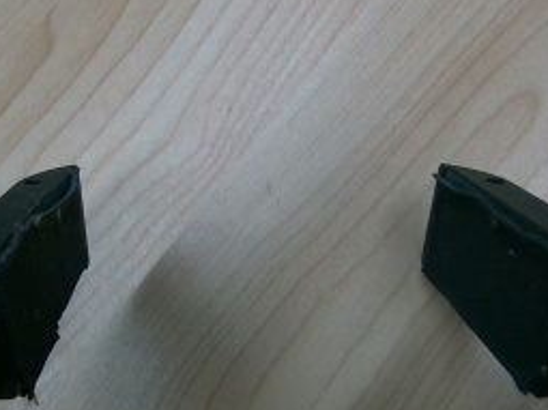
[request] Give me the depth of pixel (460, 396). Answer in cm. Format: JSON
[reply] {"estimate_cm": 9.8}
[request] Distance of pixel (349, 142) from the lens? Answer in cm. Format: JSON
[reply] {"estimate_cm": 11.9}
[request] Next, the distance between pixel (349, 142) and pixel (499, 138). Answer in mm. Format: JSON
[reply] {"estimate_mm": 34}
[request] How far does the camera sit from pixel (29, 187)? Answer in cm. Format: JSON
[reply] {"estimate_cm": 8.1}
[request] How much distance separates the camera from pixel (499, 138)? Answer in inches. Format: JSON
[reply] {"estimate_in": 4.6}
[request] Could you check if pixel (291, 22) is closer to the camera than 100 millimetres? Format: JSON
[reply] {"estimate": false}
